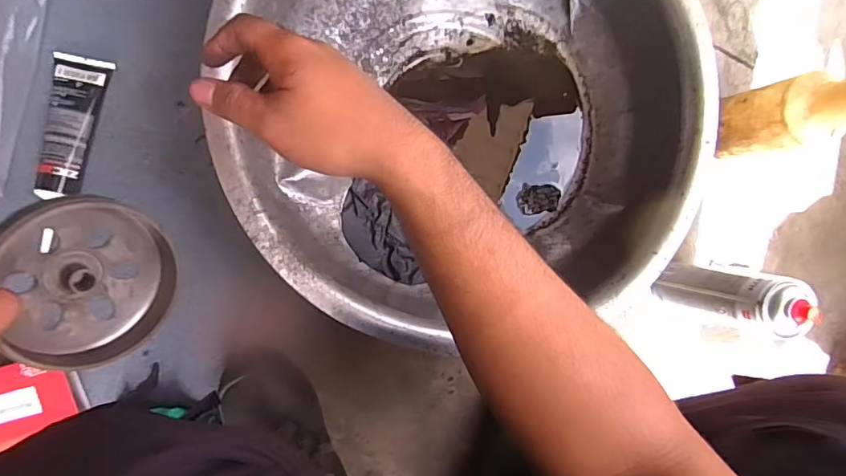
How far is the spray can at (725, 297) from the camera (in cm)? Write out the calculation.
Opposite edges: (663, 270), (818, 321)
Actual size ≈ 19.5 cm
Apparent size = sqrt((818 - 663)^2 + (321 - 270)^2) = 163 px
Focal length ≈ 500 px
Distance from the camera = focal length * actual size / apparent size = 500 * 19.5 / 163 = 59.8 cm
